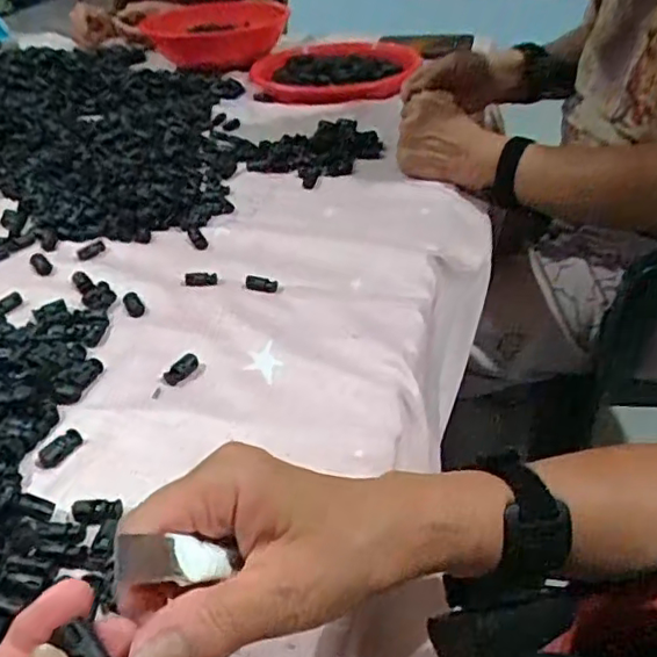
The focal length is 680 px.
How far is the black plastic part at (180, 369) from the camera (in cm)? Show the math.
Edge pixels: (165, 383), (197, 357)
Actual size ≈ 3.0 cm
Size in the image = √((197 − 165)² + (383 − 357)²) = 41 px
Depth = focal length × actual size ÷ size in the image = 680 × 3.0 ÷ 41 = 49.8 cm
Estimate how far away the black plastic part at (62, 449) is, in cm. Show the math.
Edge pixels: (38, 466), (79, 433)
Actual size ≈ 3.4 cm
Size in the image = √((79 − 38)² + (466 − 433)²) = 53 px
Depth = focal length × actual size ÷ size in the image = 680 × 3.4 ÷ 53 = 43.6 cm
